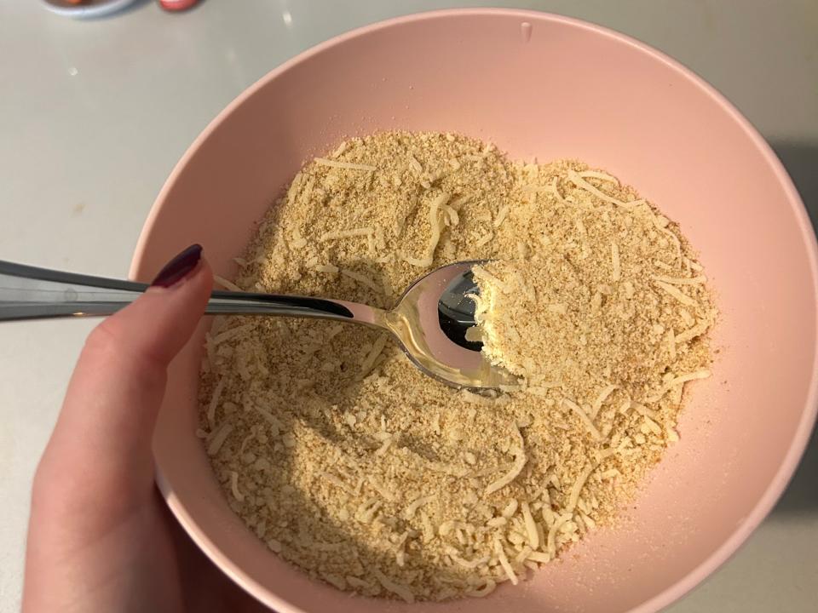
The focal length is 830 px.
Prompt: The shredded cheese at column 596, row 191: how long (inches)? Digits only.
Response: 0.8

Prompt: how long the grated parmesan cheese at column 343, row 164 in real life
(in inches) Digits only.
Response: 0.7

